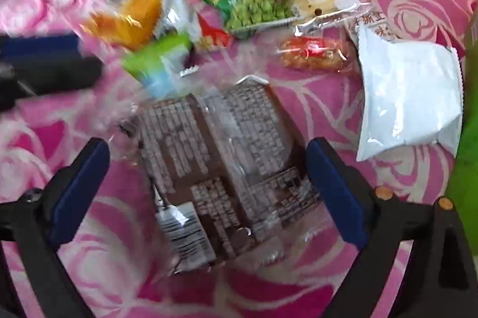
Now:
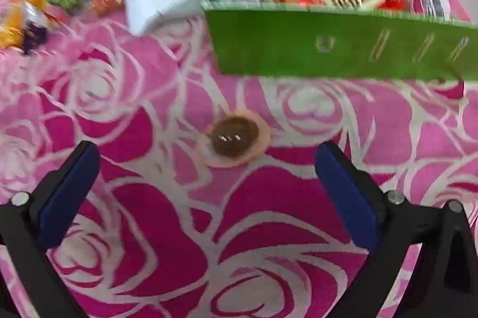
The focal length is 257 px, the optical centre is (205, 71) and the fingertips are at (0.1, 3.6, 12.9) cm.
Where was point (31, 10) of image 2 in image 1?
[178, 10]
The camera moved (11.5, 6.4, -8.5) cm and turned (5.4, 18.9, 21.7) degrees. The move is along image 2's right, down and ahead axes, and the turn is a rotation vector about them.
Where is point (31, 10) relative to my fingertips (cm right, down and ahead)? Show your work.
Match in image 1: (178, 10)
Lens distortion: too large to triangulate
Depth by eye ≈ 23.2 cm
Right of the camera ≈ -19.5 cm
Down from the camera ≈ -6.8 cm
From the fingertips = (right, down, depth) − fingertips = (-19.5, -6.8, 23.2) − (0.1, 3.6, 12.9) = (-19.6, -10.4, 10.3) cm
Is that point where the fingertips would close? no
